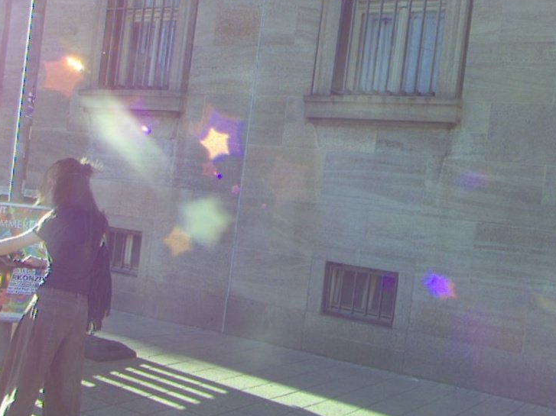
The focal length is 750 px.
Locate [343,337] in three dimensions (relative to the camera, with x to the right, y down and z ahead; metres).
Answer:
(0.66, 1.26, 7.56)

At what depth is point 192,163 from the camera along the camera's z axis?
8804 millimetres

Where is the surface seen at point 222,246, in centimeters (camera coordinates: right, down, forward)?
(-61, 42, 846)

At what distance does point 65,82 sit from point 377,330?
5.40 metres

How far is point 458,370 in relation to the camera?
6899mm

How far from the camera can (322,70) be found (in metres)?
7.90

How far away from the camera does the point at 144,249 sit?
29.9 ft

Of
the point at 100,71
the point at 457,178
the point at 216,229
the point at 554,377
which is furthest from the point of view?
the point at 100,71

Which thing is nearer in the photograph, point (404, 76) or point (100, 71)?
point (404, 76)

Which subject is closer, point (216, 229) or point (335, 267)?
point (335, 267)

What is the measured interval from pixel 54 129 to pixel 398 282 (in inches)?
205

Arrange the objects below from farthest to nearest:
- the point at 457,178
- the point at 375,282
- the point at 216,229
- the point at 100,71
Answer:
the point at 100,71, the point at 216,229, the point at 375,282, the point at 457,178

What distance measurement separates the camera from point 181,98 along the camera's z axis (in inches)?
348

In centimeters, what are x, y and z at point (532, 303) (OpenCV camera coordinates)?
(226, 82, 662)

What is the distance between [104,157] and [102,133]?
31 cm

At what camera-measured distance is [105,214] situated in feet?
13.1

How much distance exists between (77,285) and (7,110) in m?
7.44

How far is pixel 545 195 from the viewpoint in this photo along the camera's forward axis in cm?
665

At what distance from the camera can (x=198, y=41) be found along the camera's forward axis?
8.89 metres

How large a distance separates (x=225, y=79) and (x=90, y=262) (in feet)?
16.3

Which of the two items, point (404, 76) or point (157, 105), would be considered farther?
point (157, 105)

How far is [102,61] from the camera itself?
9566mm

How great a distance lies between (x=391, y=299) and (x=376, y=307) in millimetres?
174
